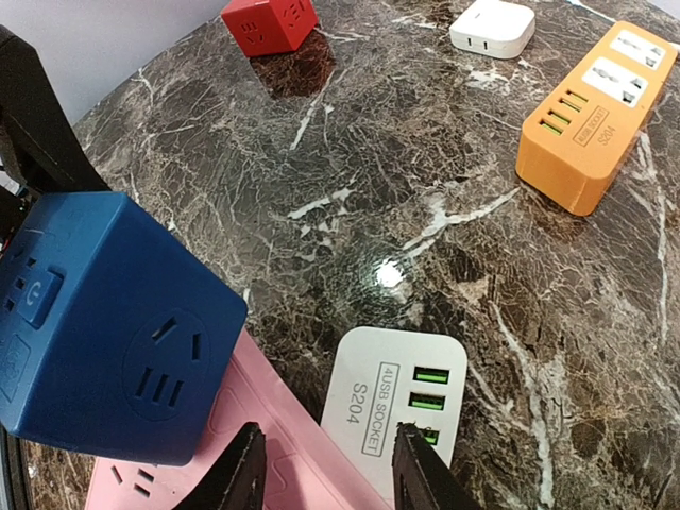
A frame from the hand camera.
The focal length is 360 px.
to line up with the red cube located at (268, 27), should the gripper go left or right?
Left
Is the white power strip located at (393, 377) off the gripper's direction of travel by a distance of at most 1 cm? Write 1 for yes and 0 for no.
0
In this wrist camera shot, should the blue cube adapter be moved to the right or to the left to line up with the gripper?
Right
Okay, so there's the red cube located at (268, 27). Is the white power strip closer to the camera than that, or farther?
Closer
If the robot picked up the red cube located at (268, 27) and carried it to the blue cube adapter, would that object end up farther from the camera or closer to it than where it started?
Closer
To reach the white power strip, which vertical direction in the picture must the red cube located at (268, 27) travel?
Down
